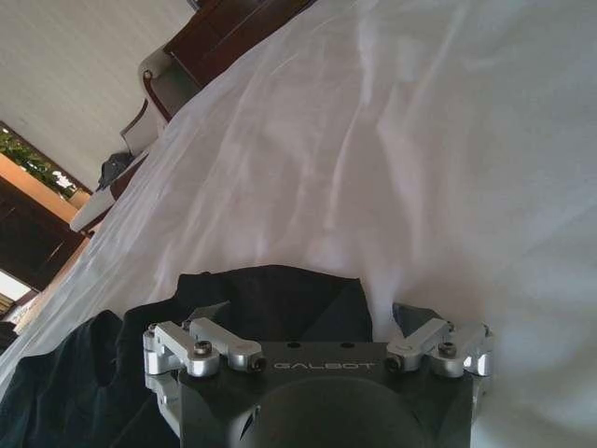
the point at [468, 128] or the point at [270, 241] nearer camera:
The point at [468, 128].
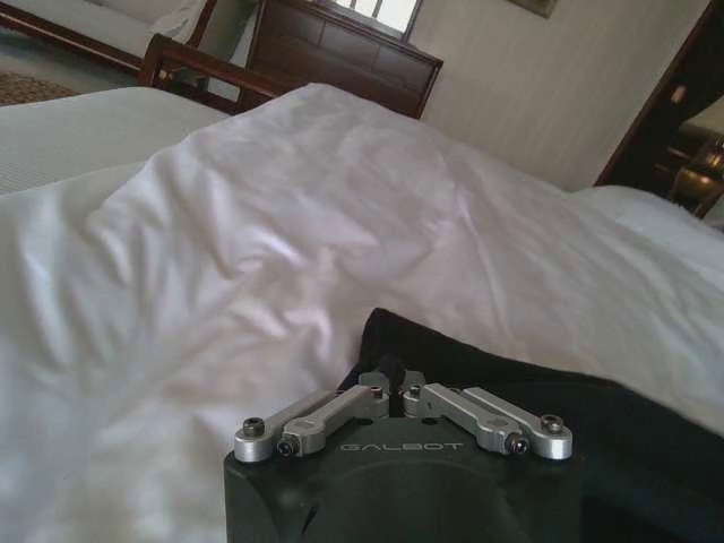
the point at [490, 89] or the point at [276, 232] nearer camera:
The point at [276, 232].
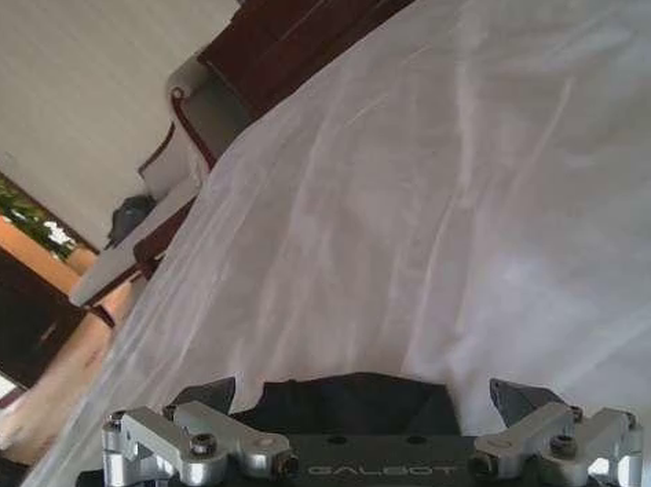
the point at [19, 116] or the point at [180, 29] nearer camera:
The point at [180, 29].
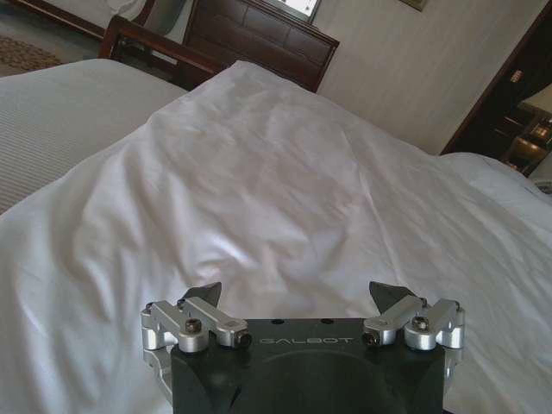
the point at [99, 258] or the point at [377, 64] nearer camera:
The point at [99, 258].
